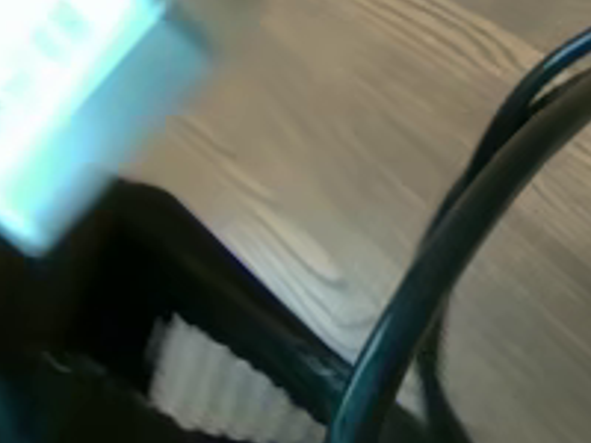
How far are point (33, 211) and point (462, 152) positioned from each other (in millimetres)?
390

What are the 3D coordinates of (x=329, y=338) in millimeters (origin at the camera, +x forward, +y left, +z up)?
(538, -20, -64)

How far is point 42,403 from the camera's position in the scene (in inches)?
4.96

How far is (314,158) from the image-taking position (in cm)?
58.8

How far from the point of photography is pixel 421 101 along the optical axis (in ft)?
1.692

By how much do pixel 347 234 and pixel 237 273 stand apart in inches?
14.61

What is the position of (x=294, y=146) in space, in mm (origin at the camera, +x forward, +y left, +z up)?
(609, 0, 48)

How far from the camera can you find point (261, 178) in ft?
2.071

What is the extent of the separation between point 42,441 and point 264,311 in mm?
58

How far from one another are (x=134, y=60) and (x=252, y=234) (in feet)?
1.727

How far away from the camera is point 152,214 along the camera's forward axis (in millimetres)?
172

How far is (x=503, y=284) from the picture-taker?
443mm

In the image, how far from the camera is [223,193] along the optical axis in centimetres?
66.8

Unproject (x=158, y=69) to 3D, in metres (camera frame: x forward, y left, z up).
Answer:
(0.103, 0.015, 0.016)

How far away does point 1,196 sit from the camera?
11.0cm

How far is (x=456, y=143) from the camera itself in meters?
0.485

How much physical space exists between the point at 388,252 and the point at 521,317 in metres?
0.101
